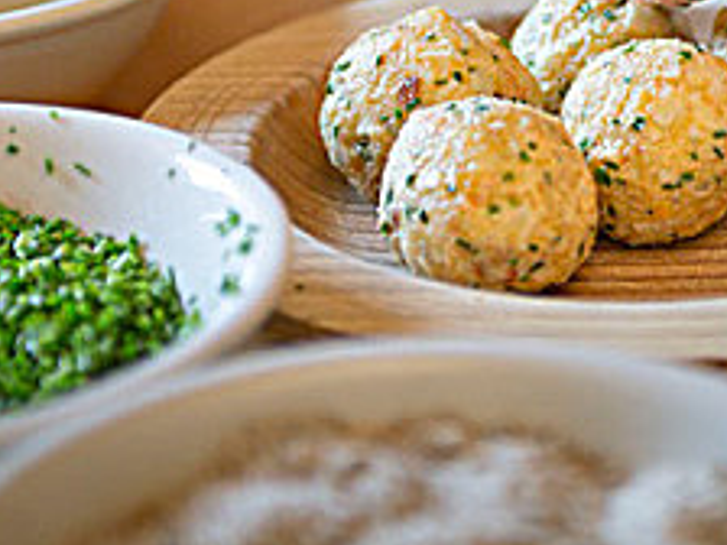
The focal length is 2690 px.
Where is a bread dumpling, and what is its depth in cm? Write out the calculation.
Location: (410, 85)
Endpoints: (319, 134), (501, 40)
Apparent size = sqrt((501 - 319)^2 + (134 - 40)^2) = 205 px
Actual size: about 5.6 cm
Depth = focal length * actual size / apparent size = 2690 * 5.6 / 205 = 73.5 cm
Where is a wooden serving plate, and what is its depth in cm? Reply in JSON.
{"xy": [702, 280], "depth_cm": 70.8}
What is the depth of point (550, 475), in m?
0.545
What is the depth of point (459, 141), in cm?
68.2
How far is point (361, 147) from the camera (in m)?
0.729
